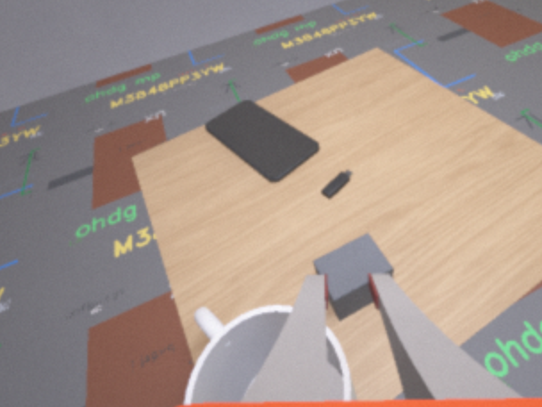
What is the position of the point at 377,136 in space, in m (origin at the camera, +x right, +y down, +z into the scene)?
(0.118, -0.074, 0.372)

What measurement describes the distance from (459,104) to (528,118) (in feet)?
0.235

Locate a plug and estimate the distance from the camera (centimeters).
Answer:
[336,184], 33.6 centimeters

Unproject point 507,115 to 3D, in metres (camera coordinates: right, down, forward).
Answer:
(0.255, -0.095, 0.345)

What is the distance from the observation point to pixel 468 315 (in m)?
0.245

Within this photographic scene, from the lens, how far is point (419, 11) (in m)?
0.521

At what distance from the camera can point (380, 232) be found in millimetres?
302

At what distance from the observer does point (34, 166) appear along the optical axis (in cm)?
48.3

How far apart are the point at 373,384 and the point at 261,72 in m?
0.414

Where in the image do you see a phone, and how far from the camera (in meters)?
(262, 140), 0.400 meters

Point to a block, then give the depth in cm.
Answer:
(352, 274), 24.8 cm

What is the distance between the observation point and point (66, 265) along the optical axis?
37.0 centimetres

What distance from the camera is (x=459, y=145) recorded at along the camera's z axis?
0.336 metres

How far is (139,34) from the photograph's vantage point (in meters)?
2.244

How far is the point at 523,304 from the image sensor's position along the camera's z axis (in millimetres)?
239
